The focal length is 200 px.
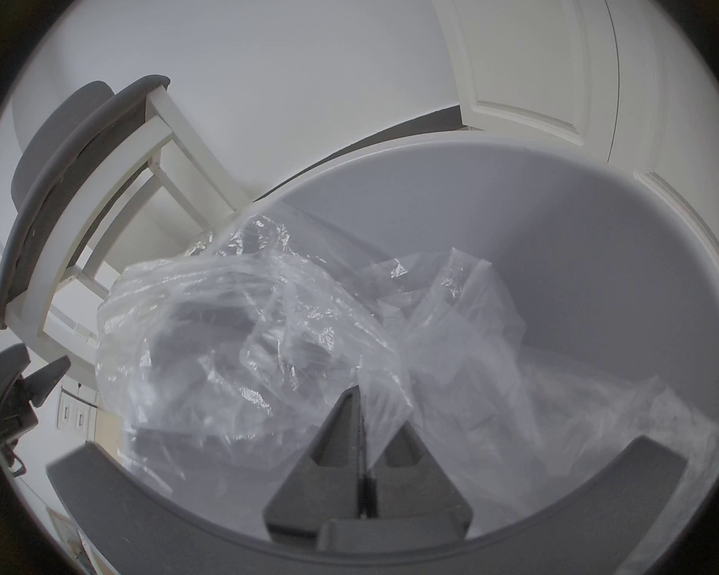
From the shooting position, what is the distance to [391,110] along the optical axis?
0.515 m

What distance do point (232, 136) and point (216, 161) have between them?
99mm

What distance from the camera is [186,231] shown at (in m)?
0.619

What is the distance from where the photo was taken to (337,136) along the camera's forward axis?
550mm

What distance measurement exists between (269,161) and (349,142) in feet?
0.881

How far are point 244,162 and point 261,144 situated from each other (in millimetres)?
82

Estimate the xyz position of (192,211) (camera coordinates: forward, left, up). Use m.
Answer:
(0.450, 0.479, 0.217)

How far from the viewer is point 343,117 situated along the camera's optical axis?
50.7 centimetres

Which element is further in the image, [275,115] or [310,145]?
[310,145]

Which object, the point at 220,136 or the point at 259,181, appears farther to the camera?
the point at 259,181

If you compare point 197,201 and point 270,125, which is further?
point 197,201

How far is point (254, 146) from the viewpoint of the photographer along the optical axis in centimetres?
50.2

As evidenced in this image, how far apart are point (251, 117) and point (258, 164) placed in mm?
154

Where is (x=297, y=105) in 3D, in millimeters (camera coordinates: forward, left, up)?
(448, 185, 534)

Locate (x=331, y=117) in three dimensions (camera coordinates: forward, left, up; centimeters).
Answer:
(50.1, 8.7, 52.3)

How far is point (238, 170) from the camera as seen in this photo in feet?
1.779

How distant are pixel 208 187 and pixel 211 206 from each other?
0.077 m

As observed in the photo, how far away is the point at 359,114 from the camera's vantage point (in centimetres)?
51.0

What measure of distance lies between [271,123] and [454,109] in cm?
62.6

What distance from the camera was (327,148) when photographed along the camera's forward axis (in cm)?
57.3

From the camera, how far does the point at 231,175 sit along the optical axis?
54.5cm
